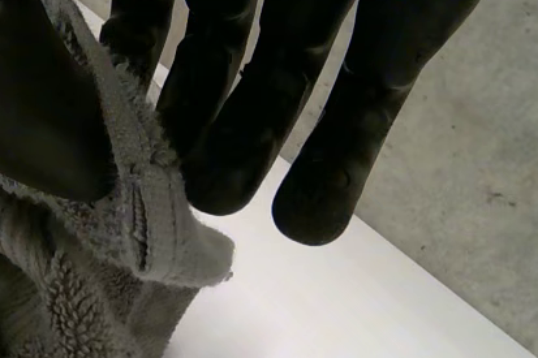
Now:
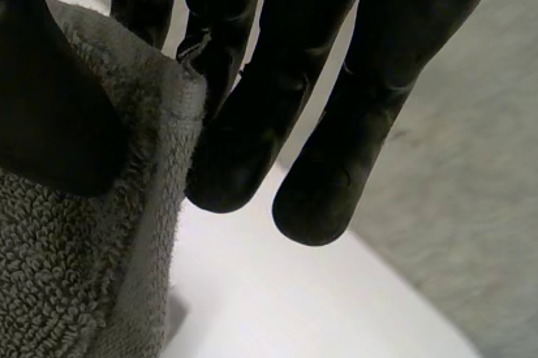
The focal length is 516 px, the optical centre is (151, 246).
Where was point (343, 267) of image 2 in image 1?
[454, 323]
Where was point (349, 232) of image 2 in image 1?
[451, 292]
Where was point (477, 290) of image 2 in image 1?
out of view
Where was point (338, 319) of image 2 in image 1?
out of view
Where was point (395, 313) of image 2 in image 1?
out of view
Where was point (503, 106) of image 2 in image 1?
out of view
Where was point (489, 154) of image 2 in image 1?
out of view
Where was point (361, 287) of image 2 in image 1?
[475, 341]
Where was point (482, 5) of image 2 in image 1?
out of view
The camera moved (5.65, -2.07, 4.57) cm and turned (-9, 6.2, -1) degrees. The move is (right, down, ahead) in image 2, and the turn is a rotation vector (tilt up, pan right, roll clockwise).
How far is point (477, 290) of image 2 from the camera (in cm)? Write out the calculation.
Match in image 1: out of view, so can't triangulate
Depth by eye: about 54.4 cm
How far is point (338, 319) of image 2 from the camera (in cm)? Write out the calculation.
Match in image 1: out of view, so can't triangulate
Depth by eye: about 38.4 cm
